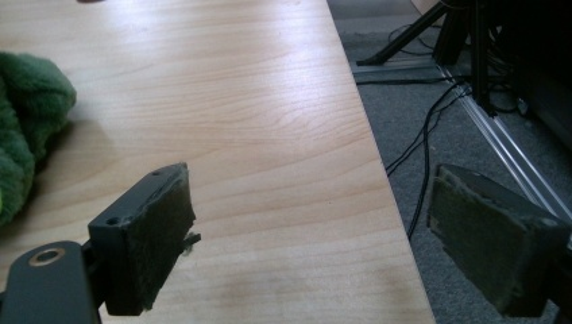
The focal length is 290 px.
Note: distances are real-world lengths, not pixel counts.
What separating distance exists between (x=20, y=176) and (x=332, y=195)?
148 millimetres

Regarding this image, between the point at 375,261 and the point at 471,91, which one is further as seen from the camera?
the point at 471,91

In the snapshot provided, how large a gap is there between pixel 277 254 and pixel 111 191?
95 mm

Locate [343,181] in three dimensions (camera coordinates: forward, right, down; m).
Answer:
(0.148, 0.029, 0.010)

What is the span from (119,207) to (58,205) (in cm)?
11.3

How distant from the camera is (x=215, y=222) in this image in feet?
0.453

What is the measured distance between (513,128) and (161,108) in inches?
48.41

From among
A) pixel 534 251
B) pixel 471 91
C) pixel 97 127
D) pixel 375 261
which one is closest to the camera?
pixel 534 251

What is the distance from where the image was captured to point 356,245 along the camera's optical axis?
127 mm

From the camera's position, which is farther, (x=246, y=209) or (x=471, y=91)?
(x=471, y=91)

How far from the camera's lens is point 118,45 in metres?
0.252

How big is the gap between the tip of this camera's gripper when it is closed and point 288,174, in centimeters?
4.1

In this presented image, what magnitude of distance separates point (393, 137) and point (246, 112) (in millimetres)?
972

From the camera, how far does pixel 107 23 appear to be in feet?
0.922

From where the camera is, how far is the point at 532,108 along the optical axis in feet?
3.290

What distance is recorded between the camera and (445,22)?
118.6 cm

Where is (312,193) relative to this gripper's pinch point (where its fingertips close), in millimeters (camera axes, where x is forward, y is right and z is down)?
(32, 4, 9)

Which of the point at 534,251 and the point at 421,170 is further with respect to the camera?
the point at 421,170

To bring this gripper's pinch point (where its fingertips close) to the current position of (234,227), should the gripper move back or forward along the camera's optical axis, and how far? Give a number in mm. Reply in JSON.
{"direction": "forward", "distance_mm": 23}

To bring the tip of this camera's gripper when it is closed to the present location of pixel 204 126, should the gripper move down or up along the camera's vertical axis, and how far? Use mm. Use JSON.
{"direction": "up", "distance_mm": 28}

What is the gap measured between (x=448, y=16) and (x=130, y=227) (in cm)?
142.7

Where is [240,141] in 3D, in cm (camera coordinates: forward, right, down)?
(17.0, -2.6, -1.2)

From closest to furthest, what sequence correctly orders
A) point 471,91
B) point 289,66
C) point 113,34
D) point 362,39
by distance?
point 289,66
point 113,34
point 471,91
point 362,39

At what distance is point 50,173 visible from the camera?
16.3 centimetres

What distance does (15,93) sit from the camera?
0.147 metres

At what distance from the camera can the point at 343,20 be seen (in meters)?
1.600

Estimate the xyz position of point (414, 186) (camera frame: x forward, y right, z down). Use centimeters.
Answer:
(92.8, 41.0, 8.0)
